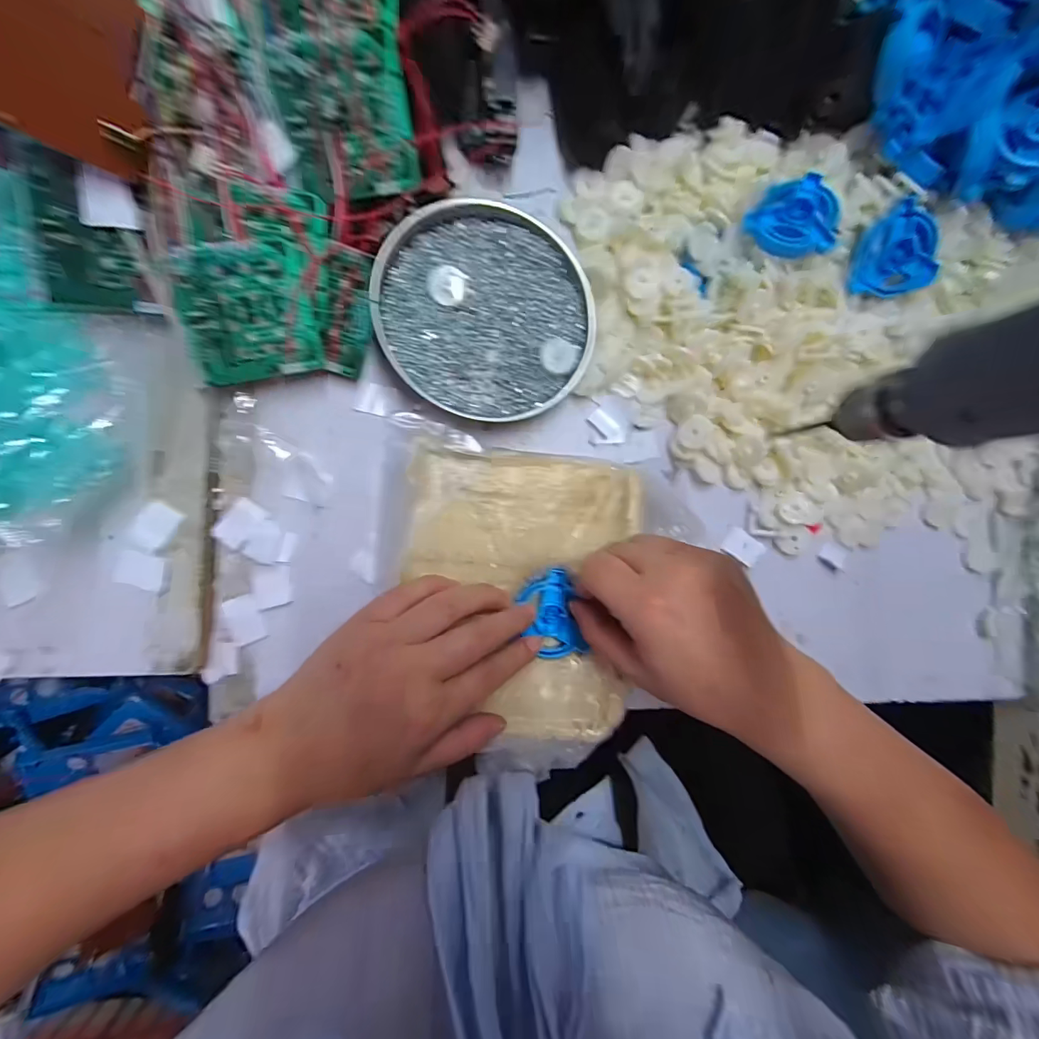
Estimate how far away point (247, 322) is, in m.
0.264
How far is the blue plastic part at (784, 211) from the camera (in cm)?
29.6
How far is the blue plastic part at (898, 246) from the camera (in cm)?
29.9
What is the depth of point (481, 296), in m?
0.284
